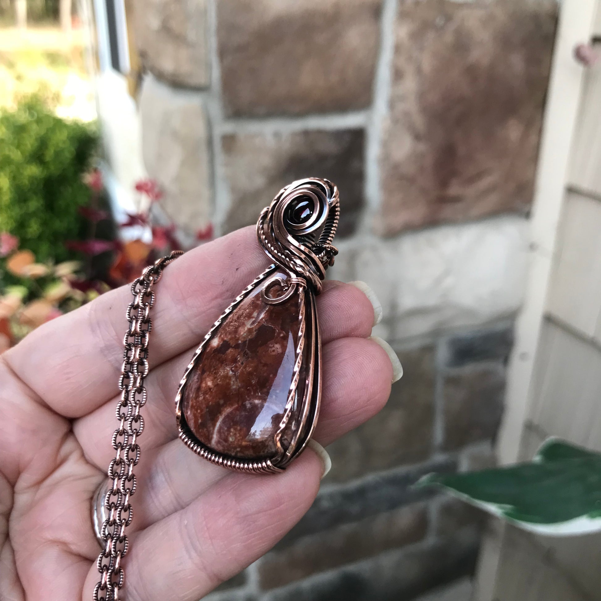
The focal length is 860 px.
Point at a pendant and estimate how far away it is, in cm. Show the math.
Location: (266, 344)
Endpoints: (228, 466), (317, 180)
Size in the image = sqrt((317 - 228)^2 + (466 - 180)^2) = 300 px
True size: about 6.4 cm
Depth = focal length * true size / size in the image = 860 * 6.4 / 300 = 18.3 cm
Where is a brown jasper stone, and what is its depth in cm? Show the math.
Location: (245, 378)
Endpoints: (222, 452), (281, 275)
Size in the image = sqrt((281 - 222)^2 + (452 - 275)^2) = 187 px
True size: about 4.0 cm
Depth = focal length * true size / size in the image = 860 * 4.0 / 187 = 18.4 cm
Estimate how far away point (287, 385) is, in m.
0.179
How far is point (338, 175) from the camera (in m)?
0.227
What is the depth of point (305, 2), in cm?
20.6
